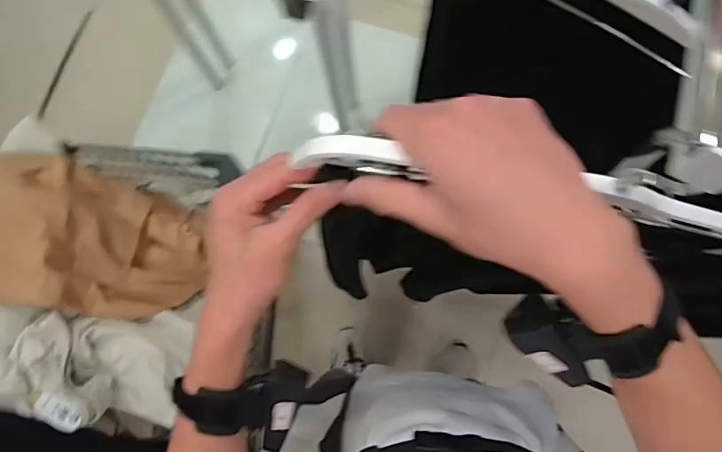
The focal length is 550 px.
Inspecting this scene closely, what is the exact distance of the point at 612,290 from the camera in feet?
0.83

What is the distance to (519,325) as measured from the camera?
0.29 m

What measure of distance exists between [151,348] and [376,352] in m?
0.82

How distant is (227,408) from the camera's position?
37.1 centimetres

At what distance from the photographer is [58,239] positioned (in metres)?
0.64

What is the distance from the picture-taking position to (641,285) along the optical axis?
25.5 centimetres

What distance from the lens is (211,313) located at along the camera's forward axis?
362 mm

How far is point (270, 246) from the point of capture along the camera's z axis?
352 mm

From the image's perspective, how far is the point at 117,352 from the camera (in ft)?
2.24

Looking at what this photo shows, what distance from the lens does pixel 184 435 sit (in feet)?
1.21

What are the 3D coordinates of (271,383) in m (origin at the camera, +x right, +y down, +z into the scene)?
(-0.067, 0.114, 0.389)

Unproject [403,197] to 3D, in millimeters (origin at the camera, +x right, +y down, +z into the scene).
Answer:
(23, -15, 298)

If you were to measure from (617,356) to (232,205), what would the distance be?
25.1 cm

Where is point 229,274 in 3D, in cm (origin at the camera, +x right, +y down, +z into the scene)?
(-8.8, 3.1, 35.9)
